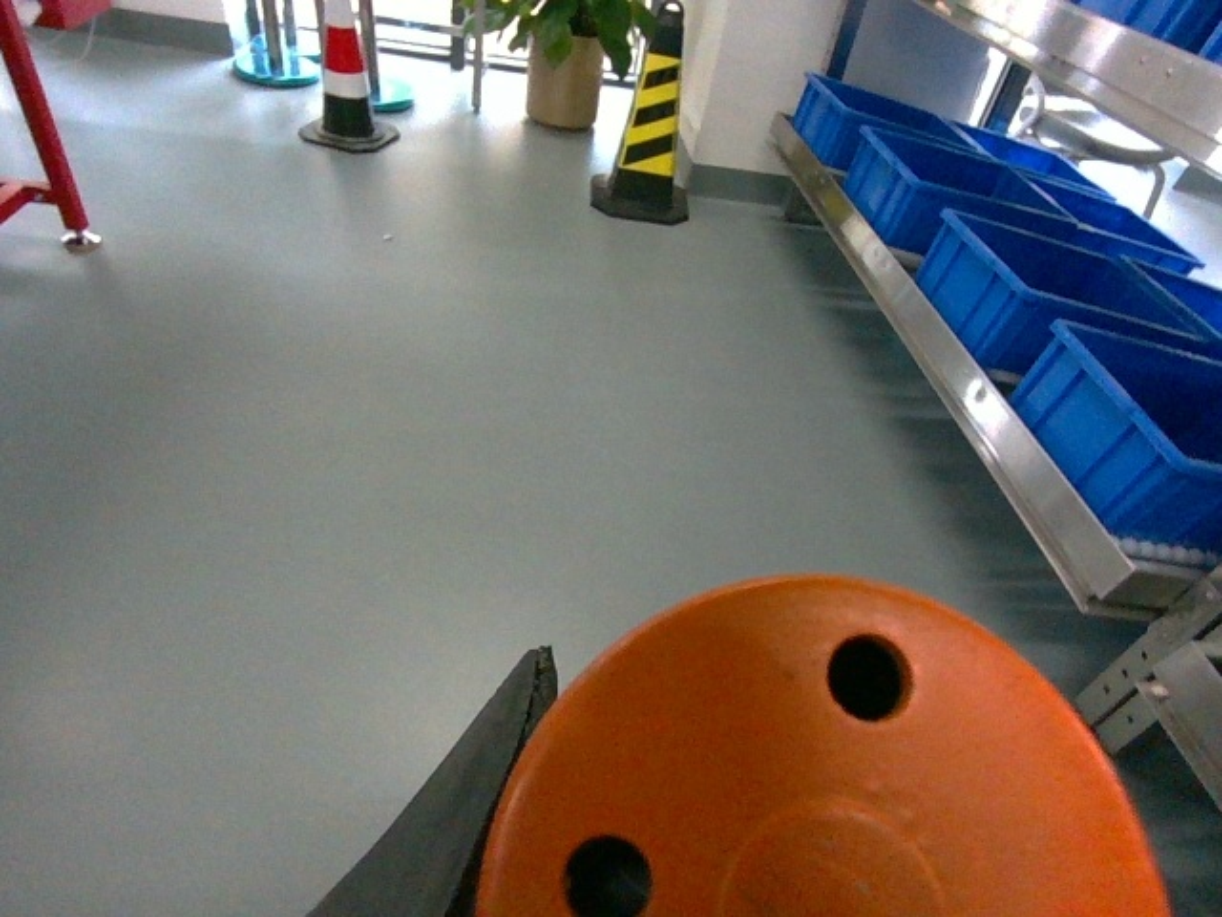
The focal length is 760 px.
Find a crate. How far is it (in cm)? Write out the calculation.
Location: (905, 180)
Endpoints: (848, 179), (1069, 232)
Apparent size = sqrt((1069 - 848)^2 + (232 - 179)^2) = 227 px
Physical size ≈ 57.1 cm
Distance = focal length * physical size / apparent size = 760 * 57.1 / 227 = 191.2 cm
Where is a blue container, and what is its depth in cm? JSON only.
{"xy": [1121, 409], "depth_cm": 116.4}
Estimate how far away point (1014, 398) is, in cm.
139.5
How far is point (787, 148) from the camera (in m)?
2.401
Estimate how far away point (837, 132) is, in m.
2.126
